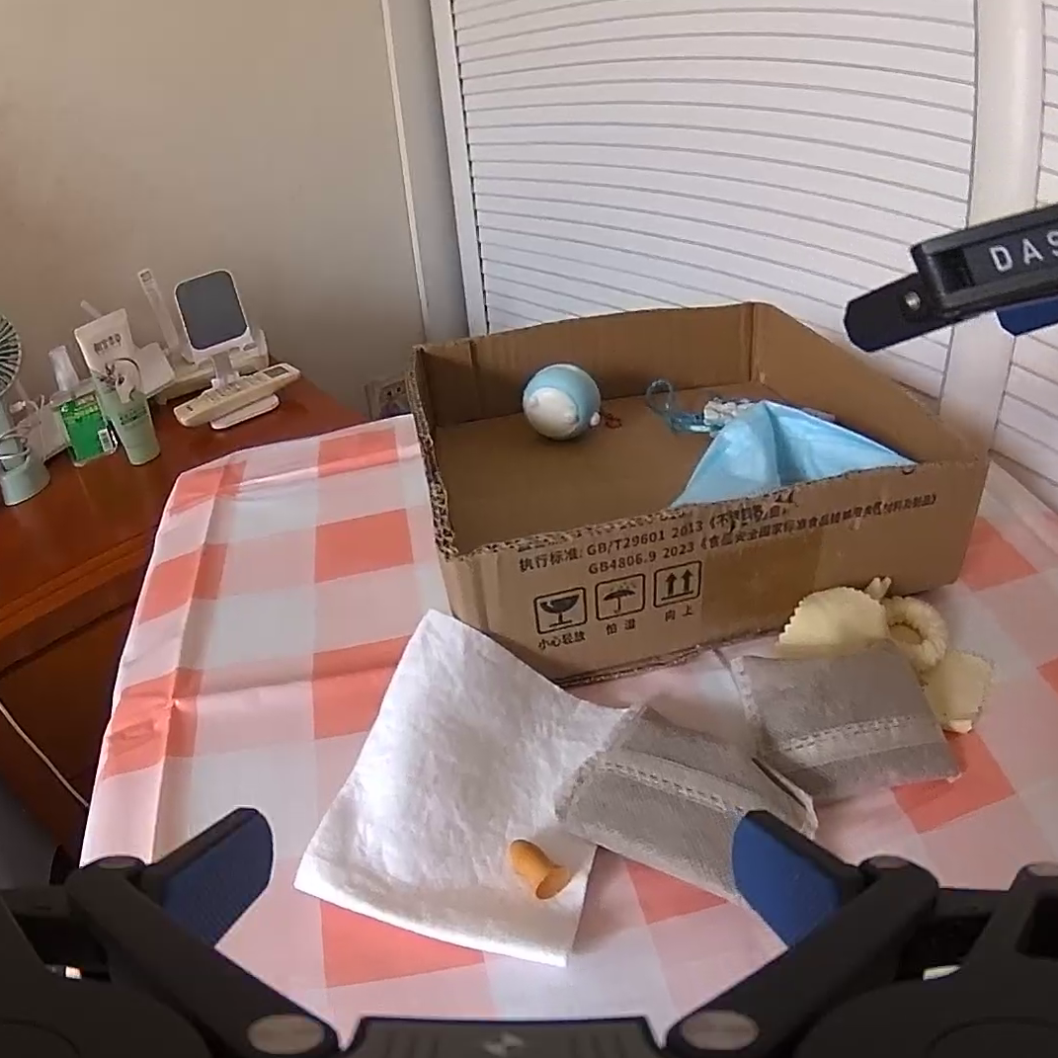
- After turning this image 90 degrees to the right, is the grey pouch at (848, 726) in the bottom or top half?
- Bottom
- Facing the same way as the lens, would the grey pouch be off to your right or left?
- Right
